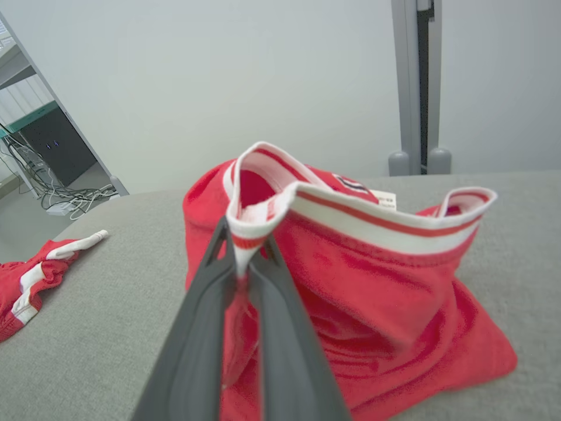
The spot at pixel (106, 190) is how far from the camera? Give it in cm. The spot at pixel (106, 190) sits about 156.1 centimeters away.
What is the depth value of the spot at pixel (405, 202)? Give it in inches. It's about 12.3 inches away.
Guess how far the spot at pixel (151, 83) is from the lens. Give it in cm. Maybe 68.6 centimeters.
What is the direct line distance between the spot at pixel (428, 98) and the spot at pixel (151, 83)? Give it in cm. approx 62.0 centimeters
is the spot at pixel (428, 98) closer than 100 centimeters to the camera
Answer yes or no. yes
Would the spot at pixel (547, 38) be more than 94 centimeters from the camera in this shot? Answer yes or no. no
